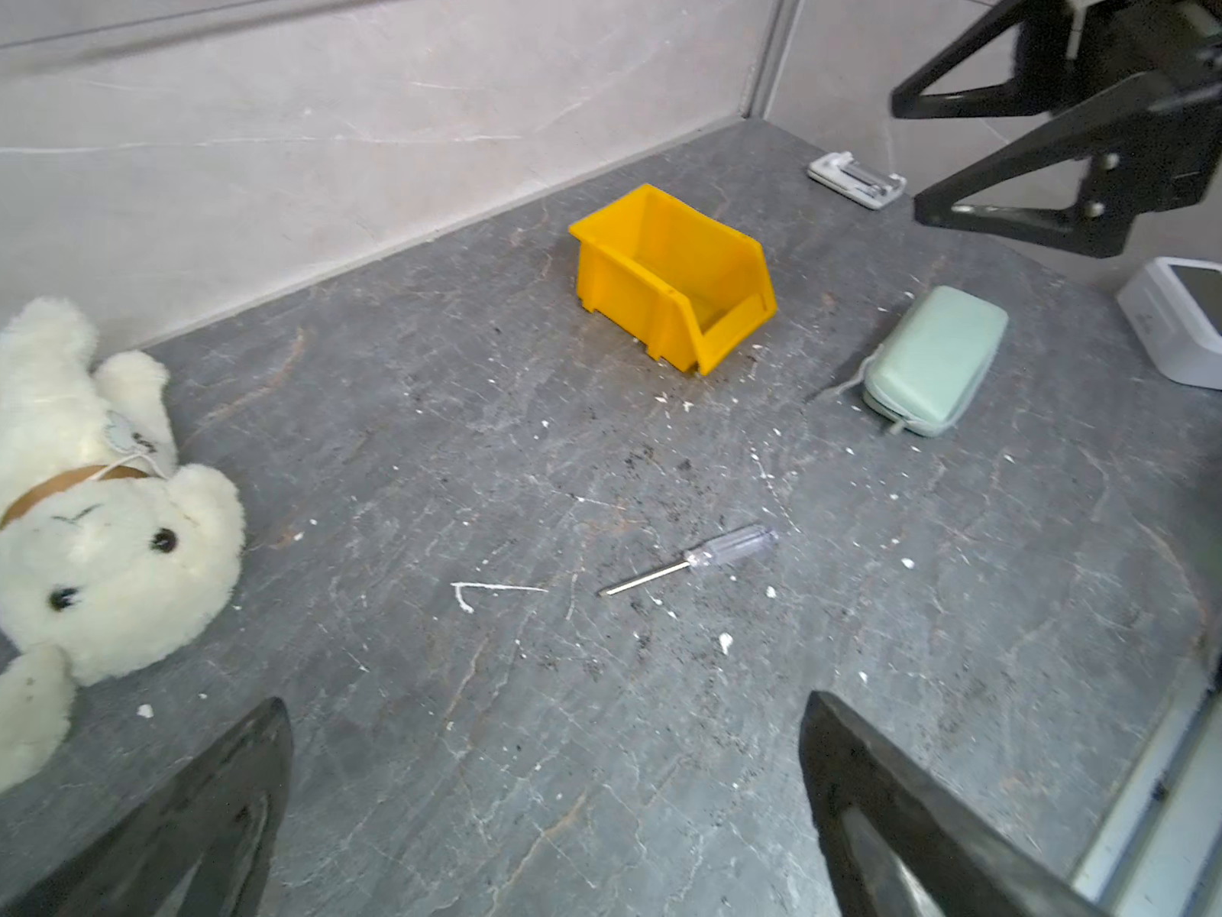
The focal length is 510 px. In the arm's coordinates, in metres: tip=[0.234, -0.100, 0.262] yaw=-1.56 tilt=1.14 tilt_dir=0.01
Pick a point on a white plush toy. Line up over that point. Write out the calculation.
White plush toy: at (36, 450)
Spot straight below the gripper: (550, 834)
Error right in the image ~ -0.314 m
Error up in the image ~ 0.176 m
Image right, in the arm's axes = (cos(yaw), sin(yaw)) = (cos(-1.56), sin(-1.56)) = (0.011, -1.000)
Image up, in the arm's axes = (-sin(yaw), cos(yaw)) = (1.000, 0.011)
Move = error right * image right + error up * image up = -0.314 * (0.011, -1.000) + 0.176 * (1.000, 0.011) = (0.173, 0.316) m
New position = tip + move = (0.234, -0.100) + (0.173, 0.316) = (0.407, 0.216) m
Distance to move = sqrt(0.173**2 + 0.316**2) = 0.360 m
Lined up to begin with (within 0.02 m)? 0.360 >= 0.02, so no
